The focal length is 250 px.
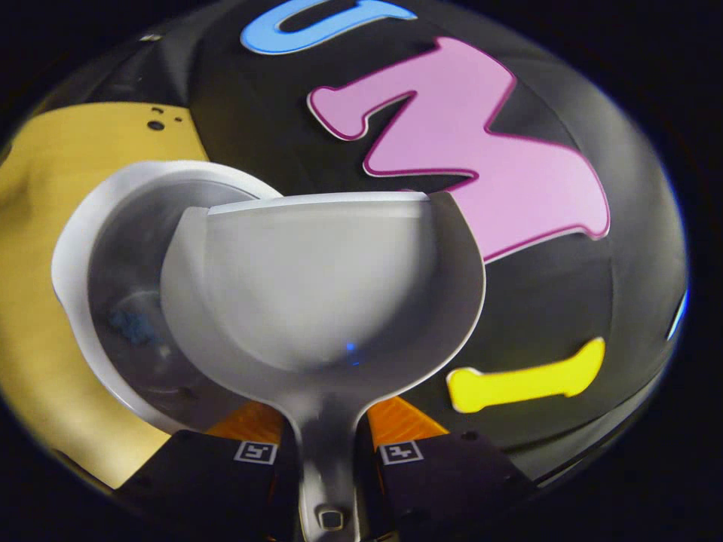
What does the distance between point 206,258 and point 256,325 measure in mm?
72

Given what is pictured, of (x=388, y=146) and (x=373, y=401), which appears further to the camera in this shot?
(x=388, y=146)

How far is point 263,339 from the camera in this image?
0.147 meters

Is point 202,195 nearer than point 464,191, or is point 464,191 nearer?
point 202,195

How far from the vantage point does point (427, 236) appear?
178 millimetres

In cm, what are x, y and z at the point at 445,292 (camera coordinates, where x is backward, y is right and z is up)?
(-16.0, 5.9, -1.6)

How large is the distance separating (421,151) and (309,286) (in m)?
0.190

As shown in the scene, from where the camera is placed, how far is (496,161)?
0.622 ft

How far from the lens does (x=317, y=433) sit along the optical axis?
8.4cm

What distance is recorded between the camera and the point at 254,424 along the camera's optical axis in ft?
0.253

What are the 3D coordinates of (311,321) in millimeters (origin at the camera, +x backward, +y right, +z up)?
(-157, -33, -39)

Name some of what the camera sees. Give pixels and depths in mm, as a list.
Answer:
- dustpan (323, 294): 162 mm

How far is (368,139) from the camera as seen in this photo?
232 millimetres

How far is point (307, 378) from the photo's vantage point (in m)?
0.131

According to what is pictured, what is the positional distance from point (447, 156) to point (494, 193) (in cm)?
6.2

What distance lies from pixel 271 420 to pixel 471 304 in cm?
12.7

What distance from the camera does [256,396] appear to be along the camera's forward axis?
9.5cm

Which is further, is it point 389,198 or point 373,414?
point 389,198
